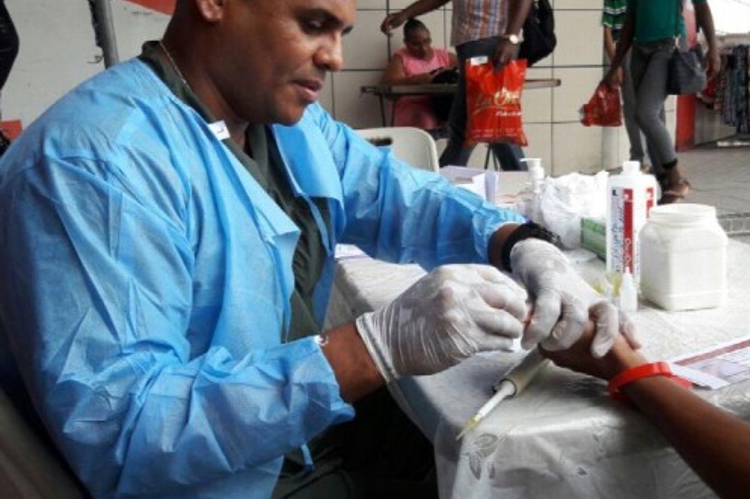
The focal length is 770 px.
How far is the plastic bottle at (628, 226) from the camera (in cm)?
138.1
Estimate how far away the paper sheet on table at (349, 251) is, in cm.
175.0
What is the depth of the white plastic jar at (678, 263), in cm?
123.3
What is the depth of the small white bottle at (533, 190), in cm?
182.8
